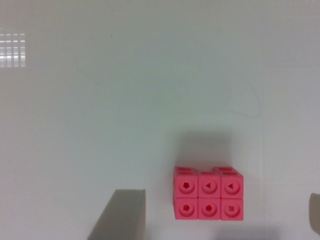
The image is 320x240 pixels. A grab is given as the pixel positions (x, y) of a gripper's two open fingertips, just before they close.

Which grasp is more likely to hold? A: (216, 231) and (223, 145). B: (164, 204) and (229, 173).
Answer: A

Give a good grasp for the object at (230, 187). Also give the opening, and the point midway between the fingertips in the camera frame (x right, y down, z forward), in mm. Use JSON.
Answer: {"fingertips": [[163, 174], [247, 202]], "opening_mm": 84, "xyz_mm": [42, 66, 294]}

